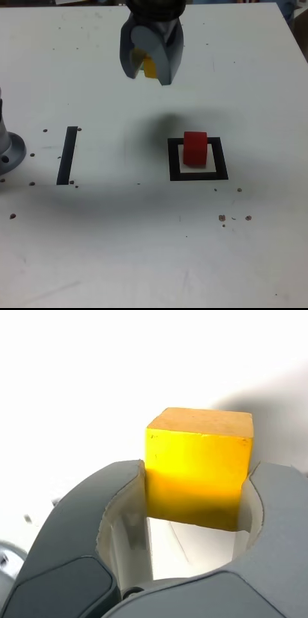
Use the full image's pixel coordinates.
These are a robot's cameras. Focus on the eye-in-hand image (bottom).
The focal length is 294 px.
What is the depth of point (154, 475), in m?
0.114
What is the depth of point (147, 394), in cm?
23.7
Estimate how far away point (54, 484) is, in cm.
29.6
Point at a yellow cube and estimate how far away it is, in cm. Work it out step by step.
Position in the image: (200, 467)
Opposite edges: (145, 457), (248, 473)
Span in the image = √((248 − 145)² + (473 − 457)²) = 104 px
Physical span ≈ 3.8 cm
Depth = focal length × physical span / span in the image = 294 × 3.8 / 104 = 10.7 cm
